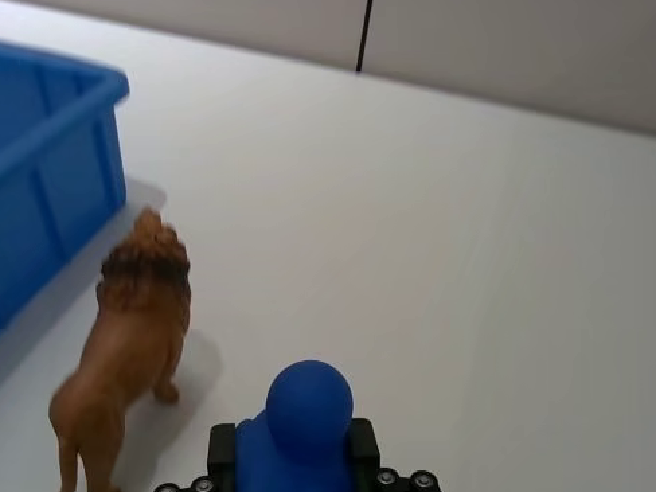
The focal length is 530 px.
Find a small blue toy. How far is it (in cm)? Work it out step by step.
Position in the image: (295, 483)
Edge pixels: (237, 457), (346, 457)
Apparent size = 346 - 237 = 109 px
True size: about 3.2 cm
Distance from the camera = focal length * true size / apparent size = 530 * 3.2 / 109 = 15.6 cm
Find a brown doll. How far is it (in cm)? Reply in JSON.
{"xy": [133, 348], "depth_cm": 17.3}
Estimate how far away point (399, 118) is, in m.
0.396
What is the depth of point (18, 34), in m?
0.459
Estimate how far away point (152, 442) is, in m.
0.205
